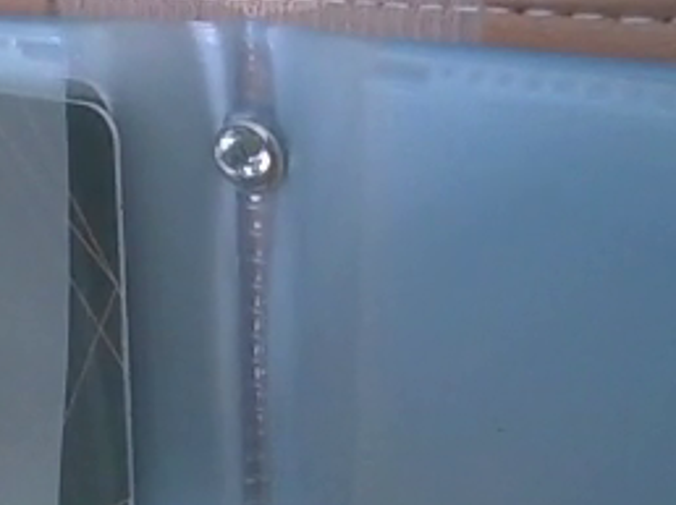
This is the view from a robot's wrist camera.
1. Please determine whether the point at x=124, y=359 is closer to the camera than the point at x=619, y=359.
(1) No
(2) Yes
(1) No
2. I want to know how far the point at x=373, y=226 is from the camera.
(1) 8.0cm
(2) 4.2cm
(1) 8.0cm
3. If I'm looking through this camera, how far away is the point at x=111, y=85?
(1) 8.9cm
(2) 6.2cm
(1) 8.9cm
4. Say the depth of the point at x=441, y=30.
(1) 12.8cm
(2) 4.5cm
(3) 7.6cm
(4) 21.6cm
(3) 7.6cm
5. Estimate the distance from the camera to the point at x=140, y=171.
(1) 17.7cm
(2) 9.0cm
(2) 9.0cm
